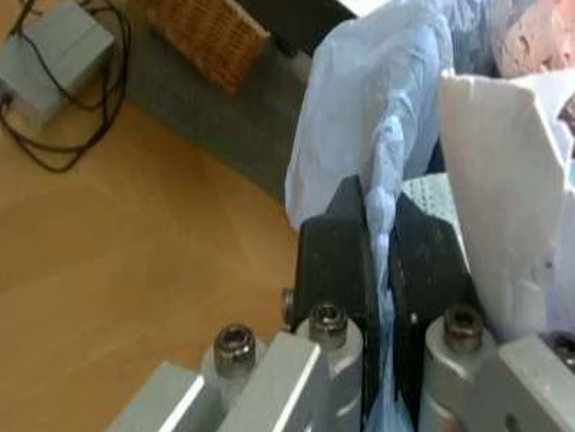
distance from camera to point 33,69? Reply in plain English. -> The distance between the camera and point 33,69 comes out to 0.976 m.
Which is at less depth: point 231,127 or point 39,273? Reply in plain English. -> Looking at point 231,127 and point 39,273, the camera sits closer to point 39,273.
what is distance between point 39,273 and point 231,127
Reply in plain English. -> Point 231,127 lies at a distance from point 39,273 of about 0.460 m.
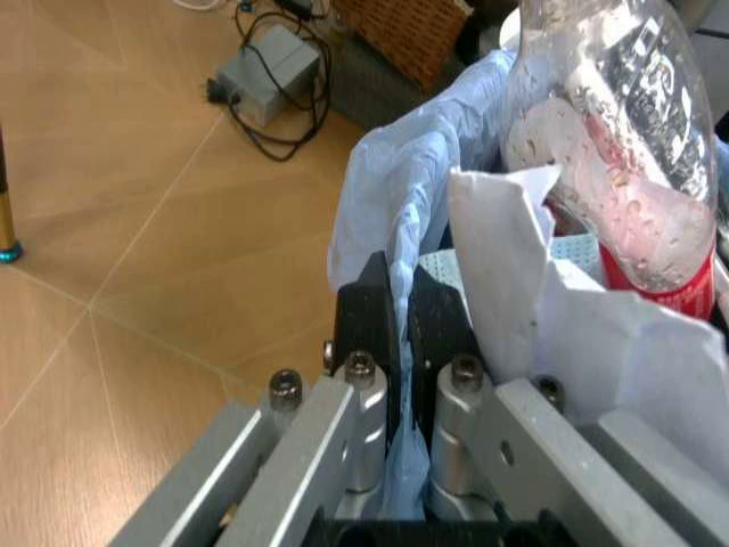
distance from camera to point 248,316? Reply in plain English. -> The distance between the camera and point 248,316 comes out to 0.598 m.
Which is at less depth: point 173,45 or point 104,515? Reply in plain English. -> Looking at point 173,45 and point 104,515, the camera sits closer to point 104,515.
what is distance between point 27,267 and point 104,515
Reply in plain English. -> Point 104,515 lies at a distance from point 27,267 of about 0.294 m.
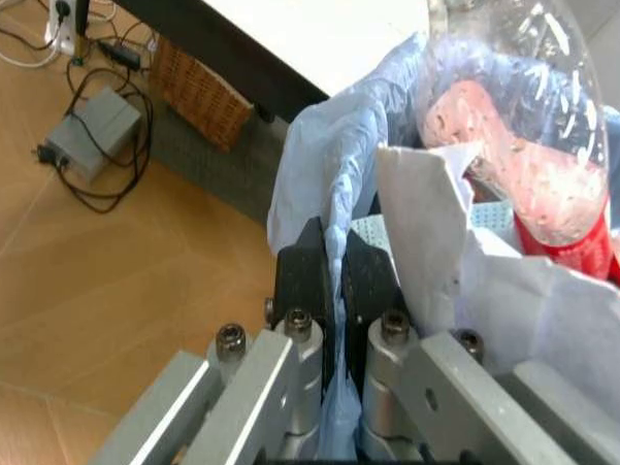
distance from camera to point 112,235? Reply in plain English. -> The distance between the camera and point 112,235 comes out to 0.885 m.
Which is at less depth: point 49,369 or point 26,151? Reply in plain English. -> Looking at point 49,369 and point 26,151, the camera sits closer to point 49,369.
what is distance between point 112,235 and point 49,369
Reply in plain English. -> Point 49,369 lies at a distance from point 112,235 of about 0.291 m.
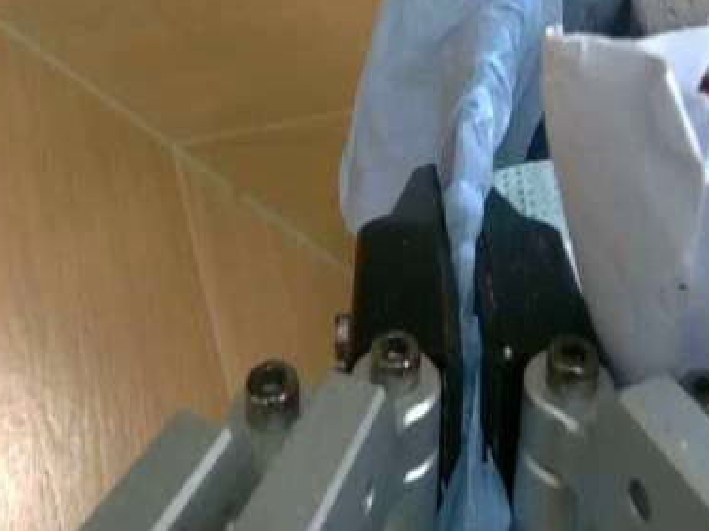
distance from camera to the blue bag @ 450,110? Reply in plain English. -> The distance between the camera and the blue bag @ 450,110 comes out to 0.120 m.
Which is at less depth: point 503,25 or point 558,87? Reply in plain English. -> Looking at point 503,25 and point 558,87, the camera sits closer to point 558,87.
what is distance between the blue bag @ 450,110 and point 8,106
Reply in plain English. -> Point 8,106 lies at a distance from the blue bag @ 450,110 of about 0.307 m.
